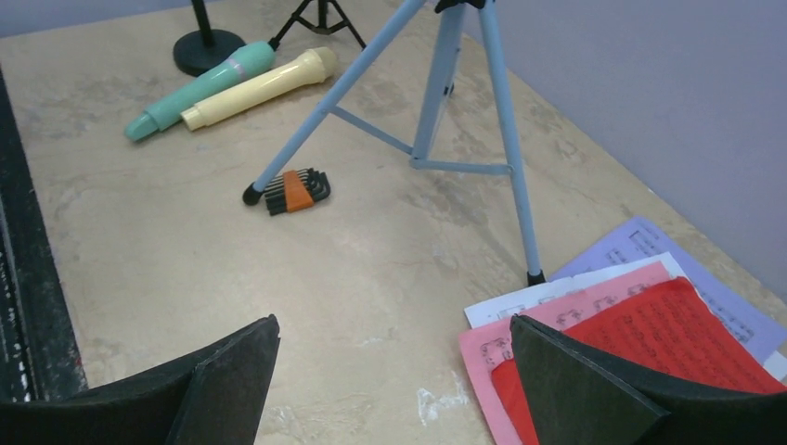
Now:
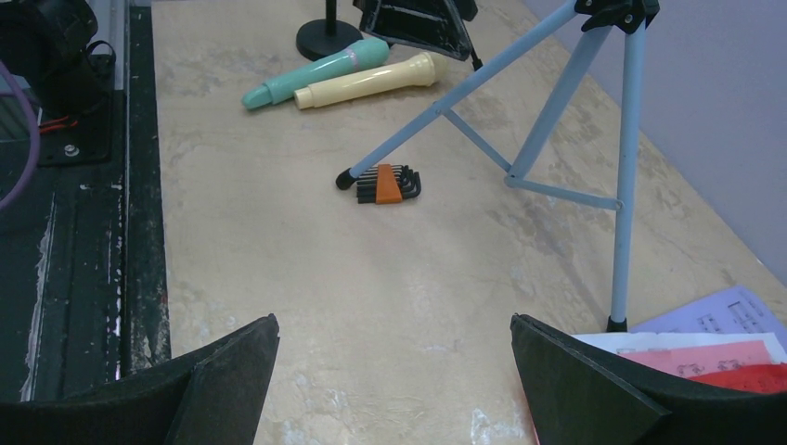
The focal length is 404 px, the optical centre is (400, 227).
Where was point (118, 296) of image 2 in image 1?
[22, 372]
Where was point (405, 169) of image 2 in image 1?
[310, 171]
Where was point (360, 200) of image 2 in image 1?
[272, 212]
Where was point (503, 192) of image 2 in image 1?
[413, 174]
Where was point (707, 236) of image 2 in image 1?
[604, 177]
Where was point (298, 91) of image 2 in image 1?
[184, 112]
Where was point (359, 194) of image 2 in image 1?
[269, 206]
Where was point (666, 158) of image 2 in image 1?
[559, 110]
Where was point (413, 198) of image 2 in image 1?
[325, 199]
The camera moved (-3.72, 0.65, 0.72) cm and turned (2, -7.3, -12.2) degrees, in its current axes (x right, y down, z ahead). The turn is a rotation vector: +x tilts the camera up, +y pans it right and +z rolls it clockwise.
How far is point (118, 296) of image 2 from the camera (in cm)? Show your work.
Same point in image 1: (22, 372)
Lens distortion: small
With the camera's turn undone = (22, 372) rotated by (-2, 7.3, 12.2) degrees = (85, 301)
Parallax in x = 85 - 118 = -33 px
Pixels from centre = 85 - 400 = -315 px
Depth = (focal length * move right - pixels from centre * move ahead) / parallax = (404 * (-3.72) - (-315) * 0.72) / (-33) = (-1502.88 - (-226.8)) / (-33) = -1276.08 / (-33) = 38.7 cm
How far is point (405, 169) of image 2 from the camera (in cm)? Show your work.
Same point in image 1: (310, 171)
Lens distortion: small
With the camera's turn undone = (310, 171) rotated by (-2, 7.3, 12.2) degrees = (375, 174)
Parallax in x = 375 - 405 = -30 px
Pixels from centre = 375 - 400 = -25 px
Depth = (focal length * move right - pixels from centre * move ahead) / parallax = (404 * (-3.72) - (-25) * 0.72) / (-30) = (-1502.88 - (-18)) / (-30) = -1484.88 / (-30) = 49.5 cm
